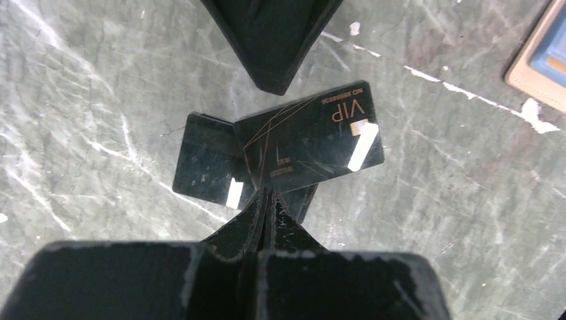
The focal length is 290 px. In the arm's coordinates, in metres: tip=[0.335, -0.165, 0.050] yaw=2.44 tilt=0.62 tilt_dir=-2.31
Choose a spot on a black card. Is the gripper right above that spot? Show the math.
Black card: pixel (311, 141)
Going straight down, the gripper lands at: (271, 172)
Gap right in the picture ~ 0.025 m
Gap up in the picture ~ 0.020 m
Picture right, in the arm's axes = (cos(yaw), sin(yaw)) = (cos(2.44), sin(2.44)) = (-0.764, 0.645)
Picture up, in the arm's axes = (-sin(yaw), cos(yaw)) = (-0.645, -0.764)
Move = gap right * picture right + gap up * picture up = 0.025 * (-0.764, 0.645) + 0.020 * (-0.645, -0.764) = (-0.032, 0.001) m
New position = tip + move = (0.335, -0.165) + (-0.032, 0.001) = (0.303, -0.164) m
Distance to move = sqrt((-0.032)**2 + 0.001**2) = 0.032 m
Lined up (within 0.02 m)? 0.032 >= 0.02, so no
